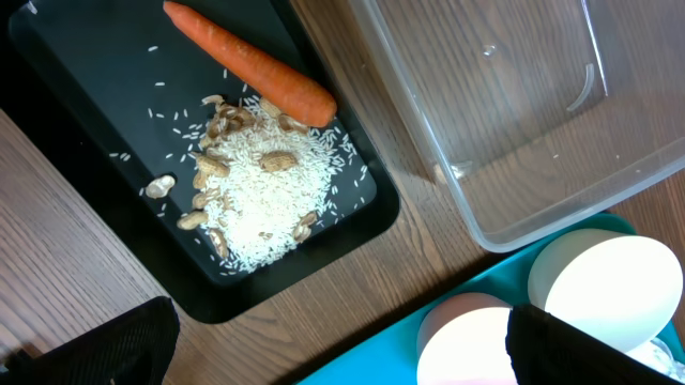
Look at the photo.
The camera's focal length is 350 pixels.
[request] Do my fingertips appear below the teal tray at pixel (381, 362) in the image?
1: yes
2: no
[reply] 2
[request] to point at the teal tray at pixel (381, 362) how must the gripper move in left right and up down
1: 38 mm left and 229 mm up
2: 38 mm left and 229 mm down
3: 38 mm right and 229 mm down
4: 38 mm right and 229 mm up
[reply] 3
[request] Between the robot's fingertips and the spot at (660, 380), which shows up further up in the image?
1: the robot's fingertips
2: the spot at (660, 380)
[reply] 1
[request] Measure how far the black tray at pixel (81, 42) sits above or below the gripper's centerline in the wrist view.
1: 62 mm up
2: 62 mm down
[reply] 1
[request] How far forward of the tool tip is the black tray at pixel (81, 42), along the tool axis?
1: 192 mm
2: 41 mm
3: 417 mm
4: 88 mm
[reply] 1
